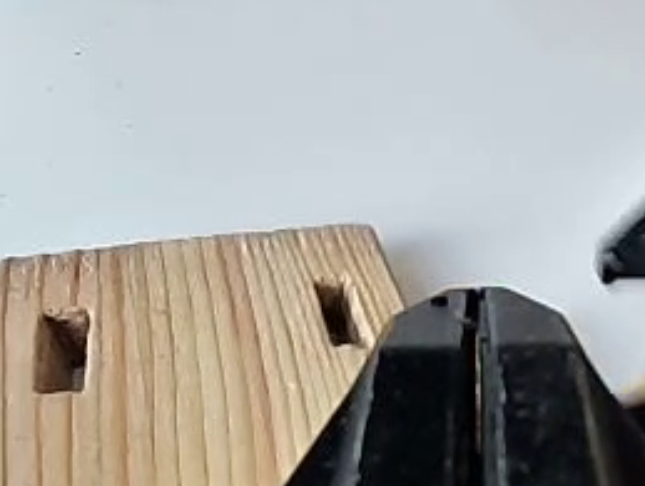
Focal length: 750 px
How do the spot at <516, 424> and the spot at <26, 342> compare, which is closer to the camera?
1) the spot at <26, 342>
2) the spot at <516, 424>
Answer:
2
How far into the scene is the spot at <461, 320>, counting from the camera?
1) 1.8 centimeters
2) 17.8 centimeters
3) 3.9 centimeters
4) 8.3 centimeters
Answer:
4
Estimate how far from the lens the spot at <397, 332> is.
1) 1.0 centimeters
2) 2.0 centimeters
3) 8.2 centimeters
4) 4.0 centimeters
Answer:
3
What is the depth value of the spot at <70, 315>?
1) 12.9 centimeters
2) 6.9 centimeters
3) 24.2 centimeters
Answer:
3
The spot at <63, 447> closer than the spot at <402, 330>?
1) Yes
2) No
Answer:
2
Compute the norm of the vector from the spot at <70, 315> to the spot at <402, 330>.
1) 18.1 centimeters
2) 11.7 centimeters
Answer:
1
